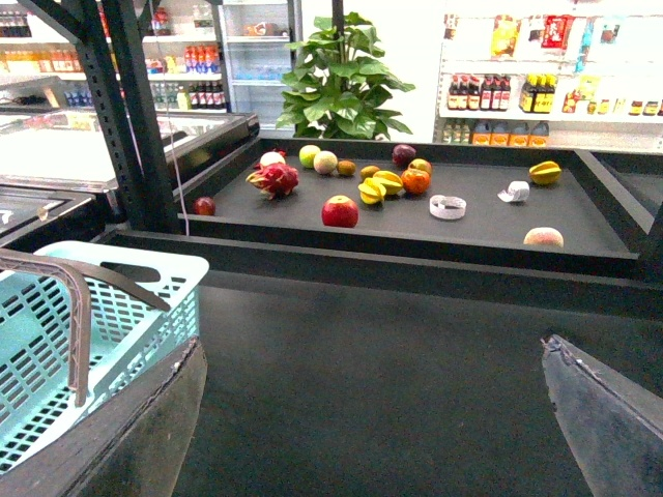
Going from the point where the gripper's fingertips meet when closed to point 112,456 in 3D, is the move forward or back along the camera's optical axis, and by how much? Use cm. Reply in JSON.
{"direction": "back", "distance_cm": 3.5}

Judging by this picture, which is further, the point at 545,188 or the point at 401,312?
the point at 545,188

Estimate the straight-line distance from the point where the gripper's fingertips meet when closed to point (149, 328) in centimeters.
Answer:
45.1

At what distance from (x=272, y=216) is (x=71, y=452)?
41.75 inches

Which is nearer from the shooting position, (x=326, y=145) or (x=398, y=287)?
(x=398, y=287)

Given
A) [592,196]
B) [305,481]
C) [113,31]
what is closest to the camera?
[305,481]

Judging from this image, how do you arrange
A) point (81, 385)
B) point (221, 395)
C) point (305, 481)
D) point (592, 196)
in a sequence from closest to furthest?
1. point (81, 385)
2. point (305, 481)
3. point (221, 395)
4. point (592, 196)

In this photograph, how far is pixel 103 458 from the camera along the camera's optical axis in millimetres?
63

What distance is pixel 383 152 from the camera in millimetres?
1514

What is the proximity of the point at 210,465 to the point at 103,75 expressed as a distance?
70.0 centimetres

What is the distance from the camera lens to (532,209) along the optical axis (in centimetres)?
108.8

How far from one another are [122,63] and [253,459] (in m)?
0.730

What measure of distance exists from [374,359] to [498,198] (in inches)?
28.35

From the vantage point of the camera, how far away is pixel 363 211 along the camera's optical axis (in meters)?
1.117

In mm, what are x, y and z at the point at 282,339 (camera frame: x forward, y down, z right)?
(700, 145, -84)

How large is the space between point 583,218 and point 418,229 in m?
0.425

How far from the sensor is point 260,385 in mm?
617

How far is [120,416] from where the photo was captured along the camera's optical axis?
7.2cm

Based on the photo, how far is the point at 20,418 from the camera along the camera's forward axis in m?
0.575

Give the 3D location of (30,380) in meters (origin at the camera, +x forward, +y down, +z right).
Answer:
(0.592, 0.184, -0.437)

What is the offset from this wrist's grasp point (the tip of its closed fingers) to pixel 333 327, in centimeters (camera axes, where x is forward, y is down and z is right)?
(62.1, 10.7, -0.6)

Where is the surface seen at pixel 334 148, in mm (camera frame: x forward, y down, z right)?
(1553, -395, 8)

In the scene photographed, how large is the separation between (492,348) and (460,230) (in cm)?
41.4

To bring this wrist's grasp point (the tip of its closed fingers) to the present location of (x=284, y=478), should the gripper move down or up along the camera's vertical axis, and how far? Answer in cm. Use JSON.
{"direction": "down", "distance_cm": 25.1}

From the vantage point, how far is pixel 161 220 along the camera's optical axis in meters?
0.941

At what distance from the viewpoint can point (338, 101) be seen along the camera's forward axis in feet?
7.064

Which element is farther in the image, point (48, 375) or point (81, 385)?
point (48, 375)
